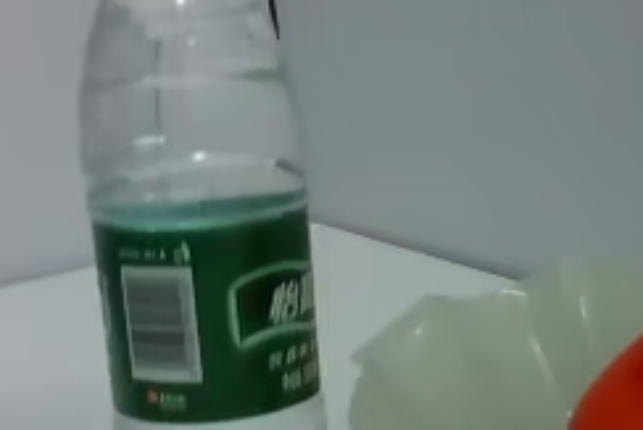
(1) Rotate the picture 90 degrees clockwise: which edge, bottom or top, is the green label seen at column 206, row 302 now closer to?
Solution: Top
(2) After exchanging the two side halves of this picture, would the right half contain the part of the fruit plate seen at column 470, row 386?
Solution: No
